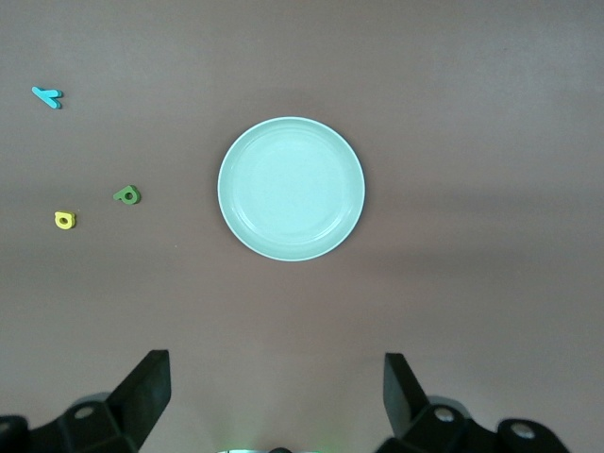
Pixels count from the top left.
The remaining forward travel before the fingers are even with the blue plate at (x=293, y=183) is 14.1 inches.
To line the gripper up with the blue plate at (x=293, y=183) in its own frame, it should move 0.1 inches to the left and 3.2 inches up.
